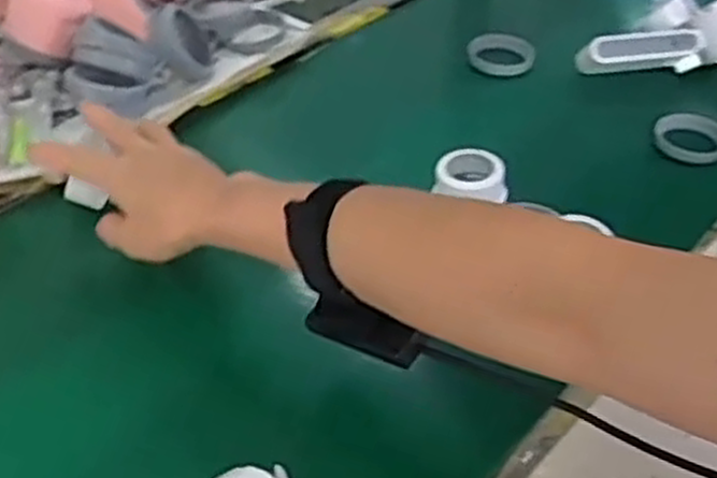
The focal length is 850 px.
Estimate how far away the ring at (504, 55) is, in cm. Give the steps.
Opposite edges: (467, 55), (535, 55)
True size ≈ 6.4 cm
Apparent size = 535 - 467 = 68 px
Depth = focal length · true size / apparent size = 850 · 6.4 / 68 = 80.0 cm
